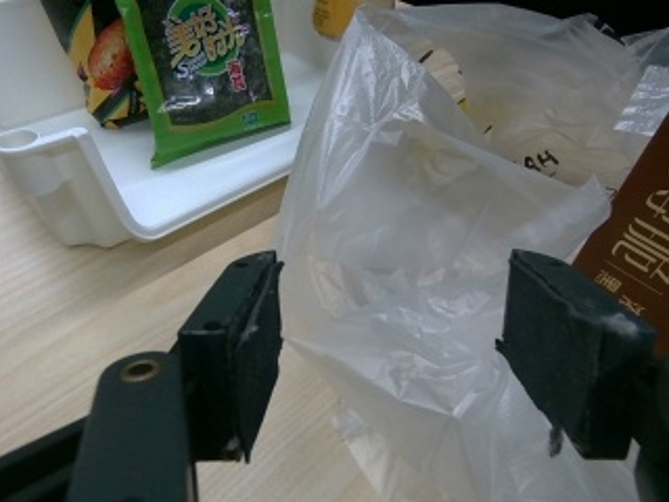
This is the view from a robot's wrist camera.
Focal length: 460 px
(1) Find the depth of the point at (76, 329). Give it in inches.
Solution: 9.1 in
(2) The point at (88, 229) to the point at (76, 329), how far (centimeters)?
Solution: 5.4 cm
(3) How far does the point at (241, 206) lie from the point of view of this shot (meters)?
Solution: 0.300 m
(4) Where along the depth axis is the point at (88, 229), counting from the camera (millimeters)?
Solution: 248 mm
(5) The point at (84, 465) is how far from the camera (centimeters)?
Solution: 5.2 cm
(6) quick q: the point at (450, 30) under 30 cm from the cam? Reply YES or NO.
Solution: YES
